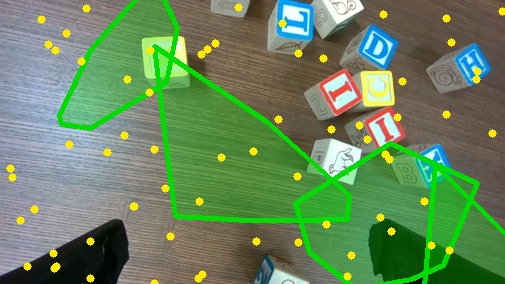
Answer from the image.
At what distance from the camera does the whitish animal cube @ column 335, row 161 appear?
0.200 m
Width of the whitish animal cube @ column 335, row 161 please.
0.040 m
